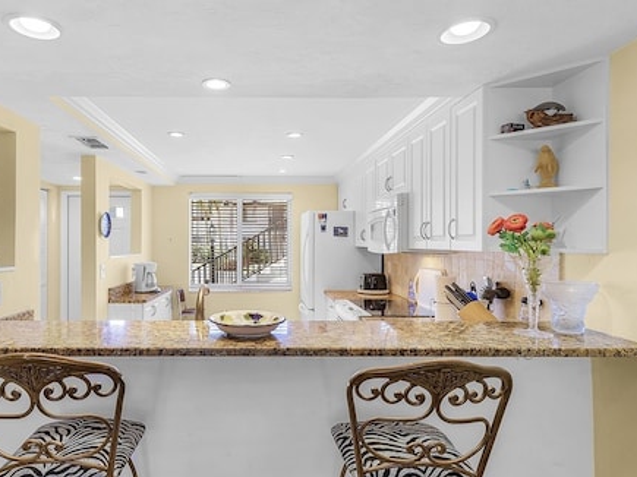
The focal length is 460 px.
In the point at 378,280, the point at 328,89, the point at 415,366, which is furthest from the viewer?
the point at 378,280

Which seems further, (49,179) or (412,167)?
(49,179)

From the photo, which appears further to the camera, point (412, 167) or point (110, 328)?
point (412, 167)

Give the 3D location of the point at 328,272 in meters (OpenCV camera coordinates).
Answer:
(0.09, 0.37, 4.94)

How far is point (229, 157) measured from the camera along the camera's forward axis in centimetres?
447

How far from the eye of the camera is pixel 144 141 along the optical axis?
372 centimetres

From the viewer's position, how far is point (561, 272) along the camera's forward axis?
2.15 m

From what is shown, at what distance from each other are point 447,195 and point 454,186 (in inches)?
4.2

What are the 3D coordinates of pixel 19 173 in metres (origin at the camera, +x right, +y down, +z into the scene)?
(-1.65, -0.36, 2.36)

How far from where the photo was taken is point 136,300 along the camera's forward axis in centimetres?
428

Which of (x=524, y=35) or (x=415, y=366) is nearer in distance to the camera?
(x=415, y=366)

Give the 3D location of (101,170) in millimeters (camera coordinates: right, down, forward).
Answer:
(-1918, -604, 3878)

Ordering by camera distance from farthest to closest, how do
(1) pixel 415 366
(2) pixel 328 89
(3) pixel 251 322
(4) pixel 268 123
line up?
(4) pixel 268 123
(2) pixel 328 89
(3) pixel 251 322
(1) pixel 415 366

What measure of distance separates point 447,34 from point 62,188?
5592 mm

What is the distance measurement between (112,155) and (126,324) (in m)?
2.33

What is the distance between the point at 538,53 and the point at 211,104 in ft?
5.73

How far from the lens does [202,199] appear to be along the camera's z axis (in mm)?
5961

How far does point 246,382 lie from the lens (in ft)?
5.68

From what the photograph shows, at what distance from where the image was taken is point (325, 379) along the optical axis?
1.77 m

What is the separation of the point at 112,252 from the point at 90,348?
4583mm

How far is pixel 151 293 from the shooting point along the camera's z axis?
481 centimetres

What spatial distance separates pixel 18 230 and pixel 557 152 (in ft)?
8.93

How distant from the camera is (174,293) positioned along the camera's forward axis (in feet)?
17.8
